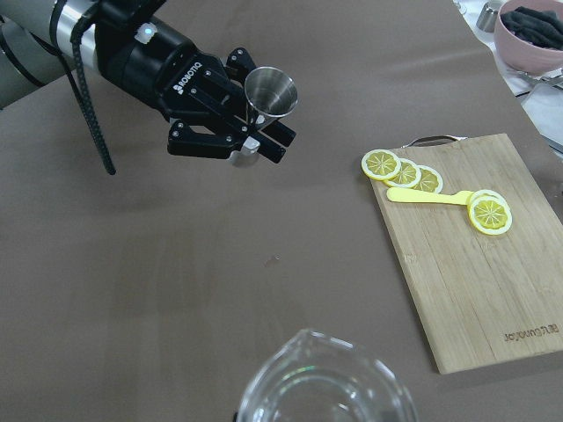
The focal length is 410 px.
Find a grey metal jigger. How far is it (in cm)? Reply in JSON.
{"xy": [270, 91], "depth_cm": 40.1}
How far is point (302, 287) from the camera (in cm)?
53.3
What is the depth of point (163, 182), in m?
0.620
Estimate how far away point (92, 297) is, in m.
0.523
